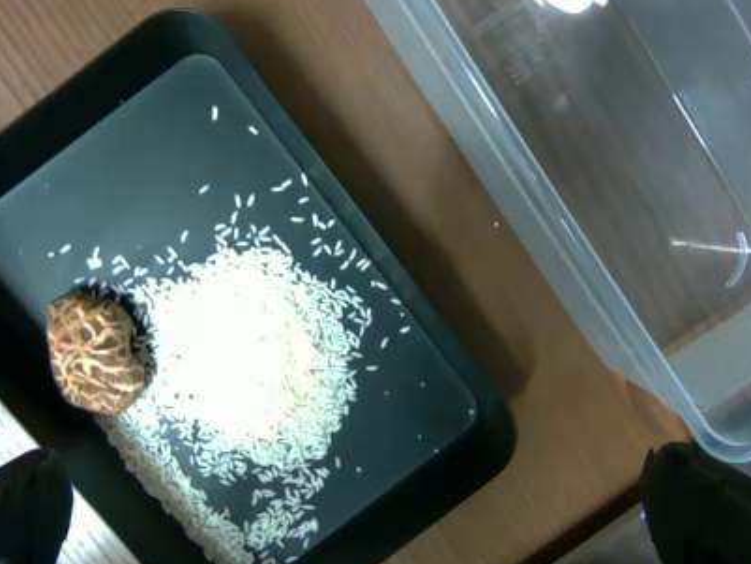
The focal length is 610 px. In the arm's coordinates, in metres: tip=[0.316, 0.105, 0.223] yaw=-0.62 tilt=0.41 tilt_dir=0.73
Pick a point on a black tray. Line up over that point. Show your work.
Black tray: pixel (81, 180)
Going straight down, the gripper lands at: (315, 303)
Offset right in the picture ≈ -0.121 m
Offset up in the picture ≈ 0.063 m
Picture right, in the arm's axes = (cos(yaw), sin(yaw)) = (cos(-0.62), sin(-0.62)) = (0.814, -0.581)
Picture up, in the arm's axes = (-sin(yaw), cos(yaw)) = (0.581, 0.814)
Move = offset right · picture right + offset up · picture up = -0.121 · (0.814, -0.581) + 0.063 · (0.581, 0.814) = (-0.062, 0.122) m
Goal = tip + move = (0.316, 0.105) + (-0.062, 0.122) = (0.254, 0.227) m
Distance to move = √((-0.062)² + 0.122²) = 0.137 m
Lined up before moving (within 0.02 m)? 0.137 ≥ 0.02, so no
